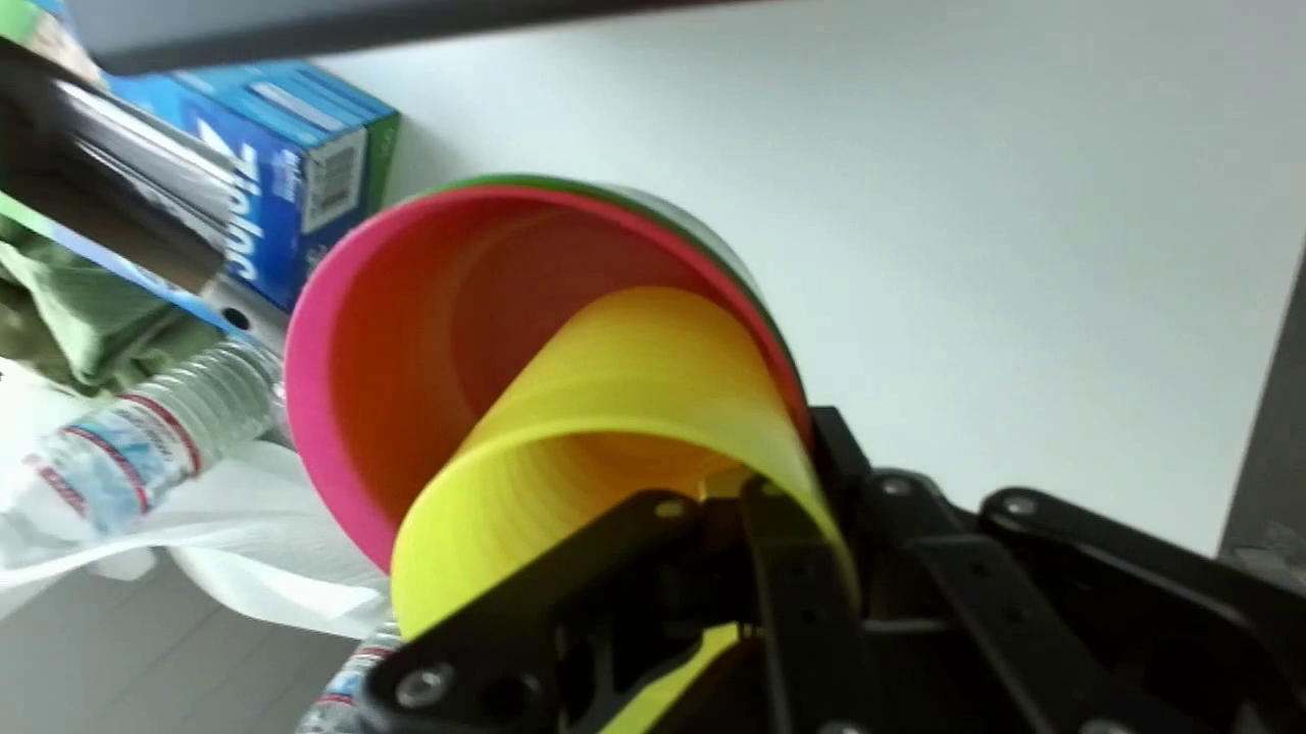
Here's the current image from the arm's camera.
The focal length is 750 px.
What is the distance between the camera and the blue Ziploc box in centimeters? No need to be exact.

Approx. 36 cm

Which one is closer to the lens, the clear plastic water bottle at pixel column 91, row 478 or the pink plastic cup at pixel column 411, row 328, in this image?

The pink plastic cup

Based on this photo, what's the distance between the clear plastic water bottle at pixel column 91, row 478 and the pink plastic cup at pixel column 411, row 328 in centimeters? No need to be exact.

Approx. 31 cm

